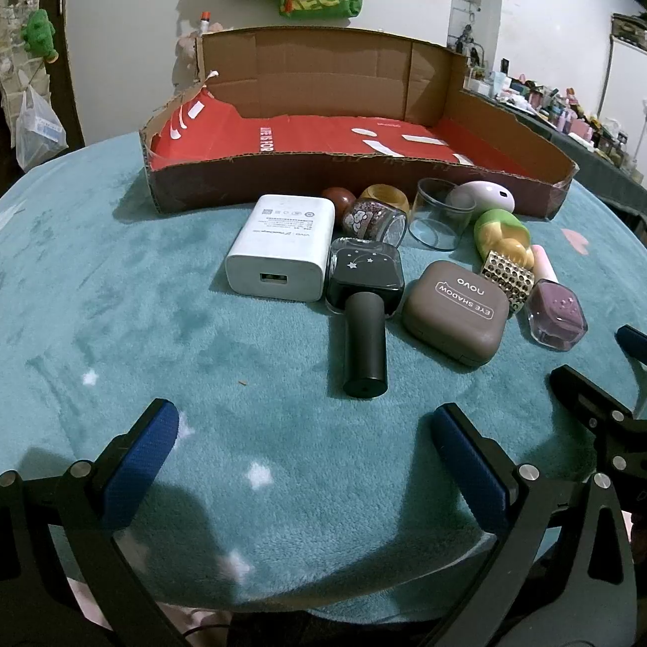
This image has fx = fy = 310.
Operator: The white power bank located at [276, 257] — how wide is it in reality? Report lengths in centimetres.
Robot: 4.3 cm
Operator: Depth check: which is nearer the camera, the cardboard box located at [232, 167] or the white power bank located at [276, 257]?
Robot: the white power bank
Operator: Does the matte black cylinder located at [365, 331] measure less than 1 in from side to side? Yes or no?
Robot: yes
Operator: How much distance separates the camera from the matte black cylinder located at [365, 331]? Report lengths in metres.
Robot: 0.114 m
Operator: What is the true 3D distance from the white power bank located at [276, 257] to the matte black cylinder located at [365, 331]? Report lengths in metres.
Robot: 0.049 m
